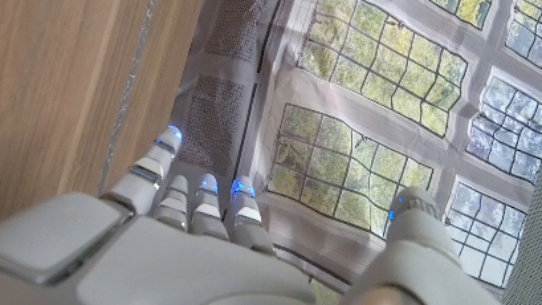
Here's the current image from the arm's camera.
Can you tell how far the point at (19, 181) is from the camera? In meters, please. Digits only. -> 0.176
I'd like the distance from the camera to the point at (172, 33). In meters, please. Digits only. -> 0.430
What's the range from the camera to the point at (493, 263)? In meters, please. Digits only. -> 0.677
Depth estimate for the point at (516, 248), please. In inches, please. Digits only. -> 27.3
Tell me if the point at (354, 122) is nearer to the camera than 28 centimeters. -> no
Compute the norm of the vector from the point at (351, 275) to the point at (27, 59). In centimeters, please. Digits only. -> 53.2
